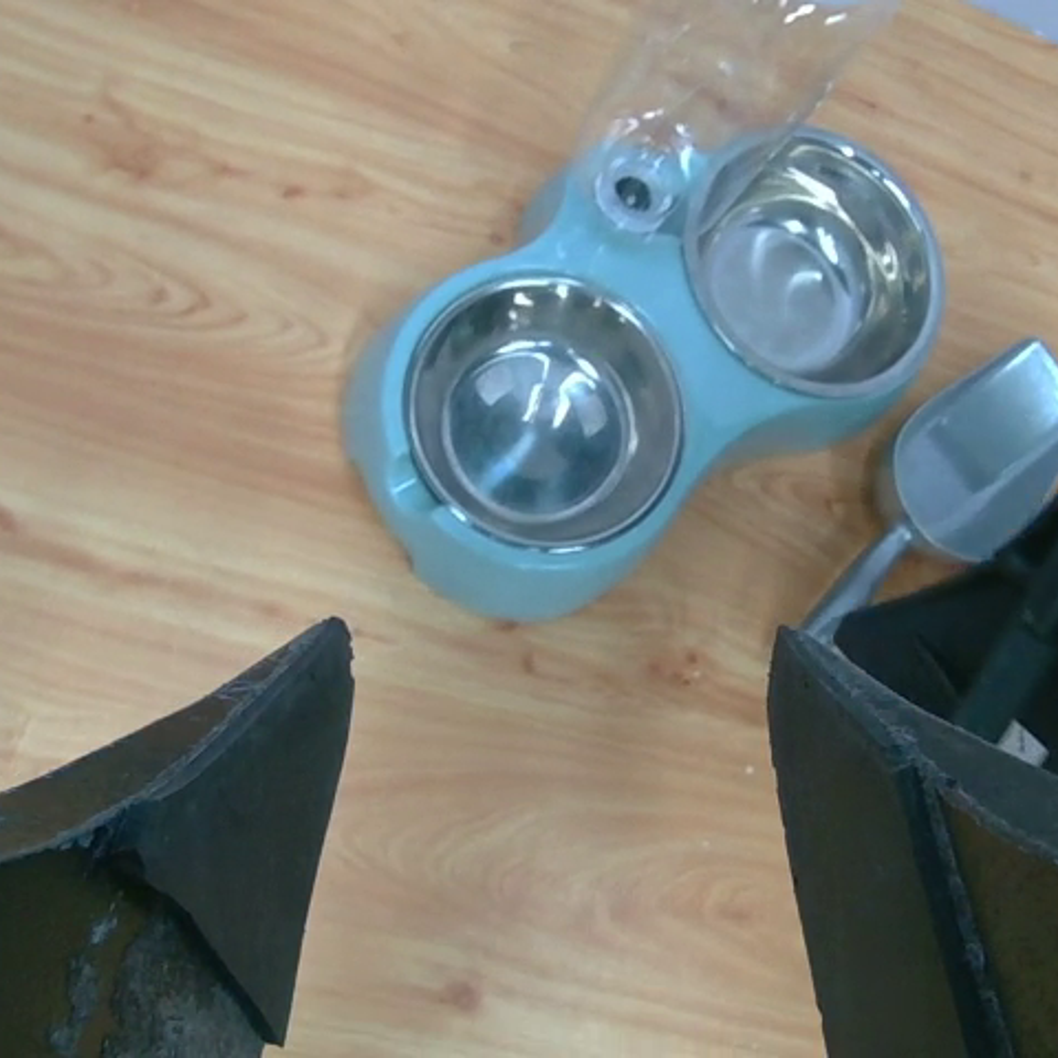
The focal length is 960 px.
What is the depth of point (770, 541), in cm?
47.0
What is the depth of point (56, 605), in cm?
38.3
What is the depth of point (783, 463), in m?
0.480
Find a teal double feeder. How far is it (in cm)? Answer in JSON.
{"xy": [497, 583], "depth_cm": 39.9}
